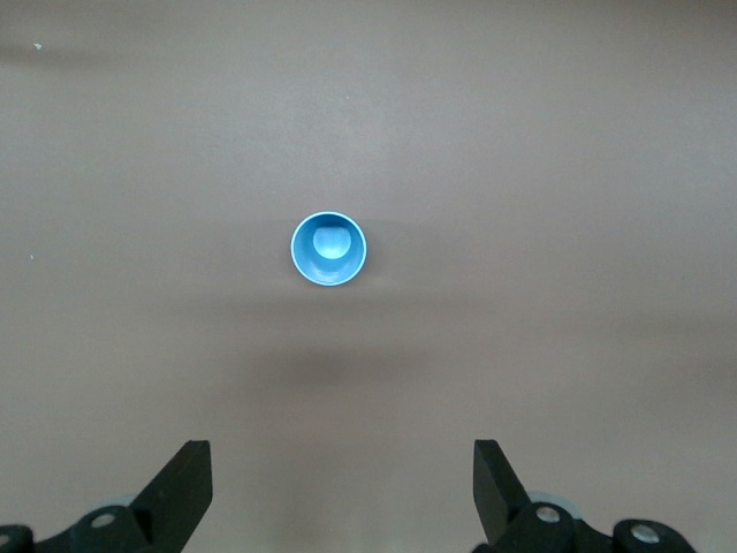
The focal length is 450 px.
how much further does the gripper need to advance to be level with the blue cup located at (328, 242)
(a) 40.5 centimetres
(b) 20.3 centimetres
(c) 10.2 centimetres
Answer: a
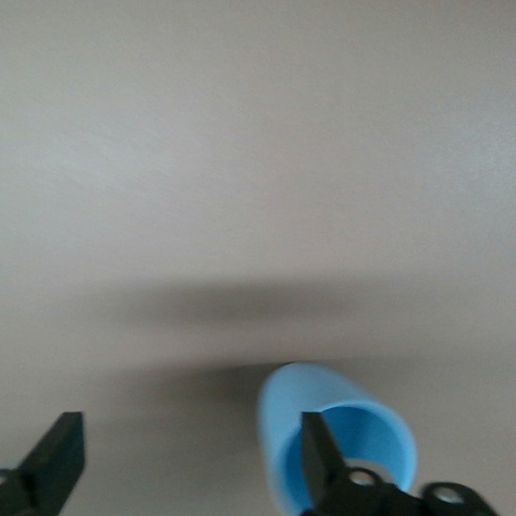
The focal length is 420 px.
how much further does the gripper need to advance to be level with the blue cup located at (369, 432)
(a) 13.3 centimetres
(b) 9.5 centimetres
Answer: b
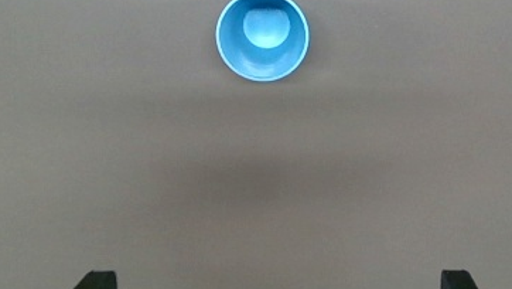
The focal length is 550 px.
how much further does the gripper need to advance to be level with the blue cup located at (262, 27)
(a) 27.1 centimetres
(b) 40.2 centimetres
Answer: b
